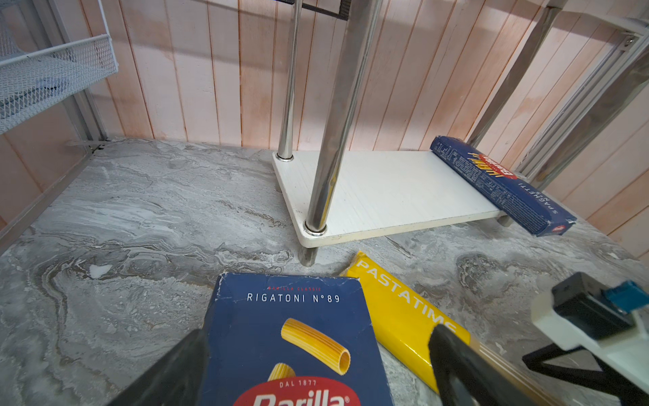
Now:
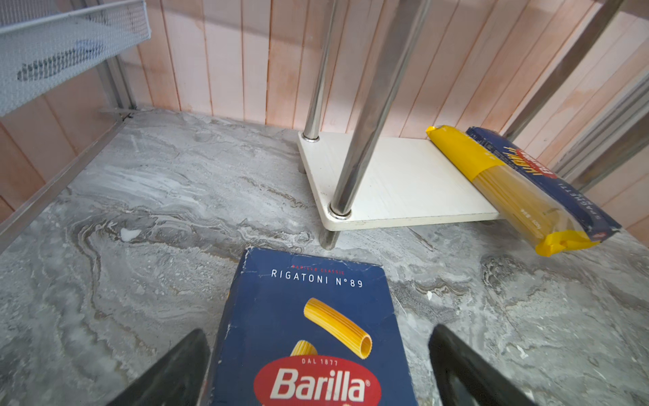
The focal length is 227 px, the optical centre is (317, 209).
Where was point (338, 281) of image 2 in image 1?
[315, 298]
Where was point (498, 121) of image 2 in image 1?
[462, 129]
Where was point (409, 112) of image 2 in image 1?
[379, 126]
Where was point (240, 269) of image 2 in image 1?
[214, 296]
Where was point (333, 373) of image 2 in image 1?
[311, 393]
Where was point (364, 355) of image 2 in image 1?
[343, 371]
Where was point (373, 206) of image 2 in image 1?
[348, 219]
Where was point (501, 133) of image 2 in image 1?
[465, 140]
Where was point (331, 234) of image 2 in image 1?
[309, 251]
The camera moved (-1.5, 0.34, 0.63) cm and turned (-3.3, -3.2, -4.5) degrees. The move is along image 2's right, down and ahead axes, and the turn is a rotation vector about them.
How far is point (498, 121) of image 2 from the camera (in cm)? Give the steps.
Match in image 1: (462, 129)
Lens distortion: small
Without the rotation = (462, 129) rotated by (3.3, 3.2, 4.5) degrees = (491, 123)
Disparity in x = 491 − 498 = -7 px, too small to triangulate
Estimated depth ≈ 60.7 cm
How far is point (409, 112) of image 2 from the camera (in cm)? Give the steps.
Match in image 1: (379, 126)
Lens distortion: small
Without the rotation = (379, 126) rotated by (3.3, 3.2, 4.5) degrees = (402, 115)
Disparity in x = 402 − 409 = -7 px, too small to triangulate
Estimated depth ≈ 56.8 cm
